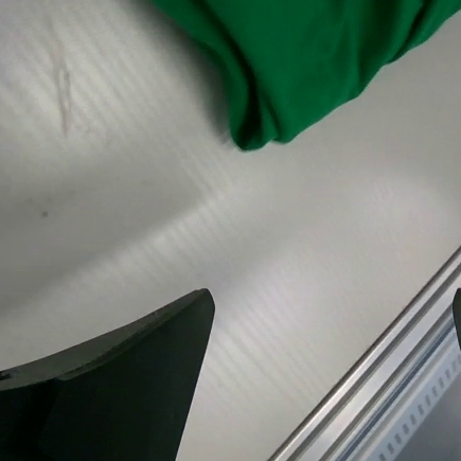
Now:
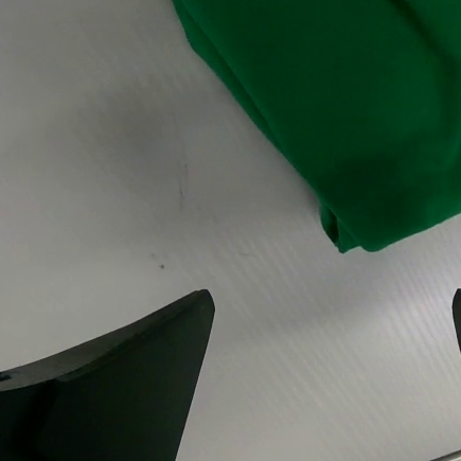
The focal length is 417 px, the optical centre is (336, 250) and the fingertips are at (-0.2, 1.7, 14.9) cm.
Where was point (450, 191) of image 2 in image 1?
[338, 77]
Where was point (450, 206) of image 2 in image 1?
[340, 92]
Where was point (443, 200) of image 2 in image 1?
[333, 87]
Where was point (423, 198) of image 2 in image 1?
[319, 86]
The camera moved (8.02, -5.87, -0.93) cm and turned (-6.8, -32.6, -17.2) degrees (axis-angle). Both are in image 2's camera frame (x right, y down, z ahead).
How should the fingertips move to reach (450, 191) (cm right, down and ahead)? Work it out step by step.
In image 1: (338, 77)
Lens distortion: small
With the camera's turn undone = (338, 77) rotated by (6.8, 32.6, 17.2) degrees = (697, 18)
Parallax in x = 697 - 450 = 247 px
Pixels from centre = 697 - 336 = 361 px
Depth = (focal length * move right - pixels from centre * move ahead) / parallax = (417 * 8.02 - 361 * (-0.93)) / 247 = (3344.34 - (-335.73)) / 247 = 3680.07 / 247 = 14.9 cm
Right of the camera = (x - centre x) * depth / focal length = (450 - 336) * 14.9 / 417 = 4.1 cm
Down from the camera = (y - centre y) * depth / focal length = (191 - 250) * 14.9 / 417 = -2.1 cm
From the fingertips = (right, down, depth) - fingertips = (4.1, -2.1, 14.9) - (-0.2, 1.7, 14.9) = (4.3, -3.8, 0.0) cm
If I closed now, would that point be between the fingertips? no
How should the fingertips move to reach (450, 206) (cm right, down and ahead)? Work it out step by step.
In image 1: (340, 92)
Lens distortion: small
With the camera's turn undone = (340, 92) rotated by (6.8, 32.6, 17.2) degrees = (692, 39)
Parallax in x = 692 - 450 = 242 px
Pixels from centre = 692 - 336 = 356 px
Depth = (focal length * move right - pixels from centre * move ahead) / parallax = (417 * 8.02 - 356 * (-0.93)) / 242 = (3344.34 - (-331.08)) / 242 = 3675.42 / 242 = 15.2 cm
Right of the camera = (x - centre x) * depth / focal length = (450 - 336) * 15.2 / 417 = 4.2 cm
Down from the camera = (y - centre y) * depth / focal length = (206 - 250) * 15.2 / 417 = -1.6 cm
From the fingertips = (right, down, depth) - fingertips = (4.2, -1.6, 15.2) - (-0.2, 1.7, 14.9) = (4.4, -3.3, 0.3) cm
If I closed now, would that point be between the fingertips? no
